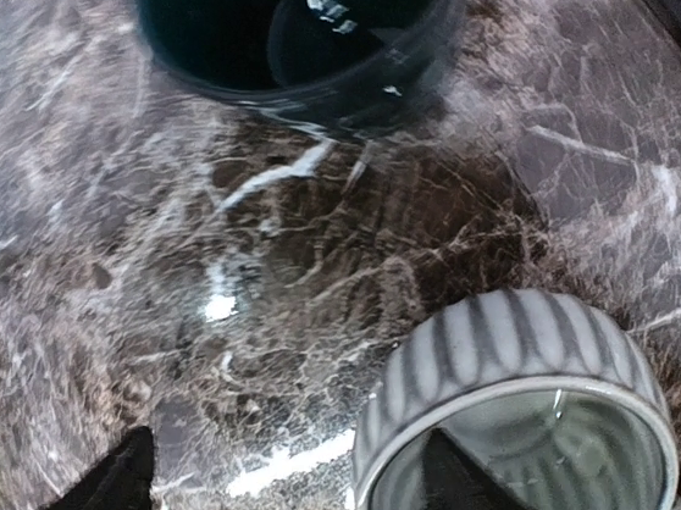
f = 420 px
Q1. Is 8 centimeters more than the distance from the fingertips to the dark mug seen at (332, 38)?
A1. No.

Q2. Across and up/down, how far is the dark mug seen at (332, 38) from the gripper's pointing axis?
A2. Right: 1.7 centimeters; up: 9.4 centimeters.

